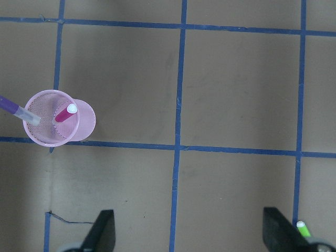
Compute the depth of the pink cup seen at x=86, y=123 in camera coordinates. Roughly is fine.
432mm
Would a 88mm advance of the TCP along its approach vector fall short of the purple pen seen at x=11, y=107? Yes or no?
Yes
sideways move needed to align with the pink cup seen at x=86, y=123? Roughly is fine.
Left: 158mm
wrist cam says up or down from the tool axis for the pink cup seen at x=86, y=123?
Up
How much do the fingers need to go left or right to get in line with the purple pen seen at x=11, y=107? Roughly is fine.
Left: 222mm
How big a vertical shift, in the gripper's frame, aims the gripper at the purple pen seen at x=11, y=107? Roughly is fine.
Up: 65mm
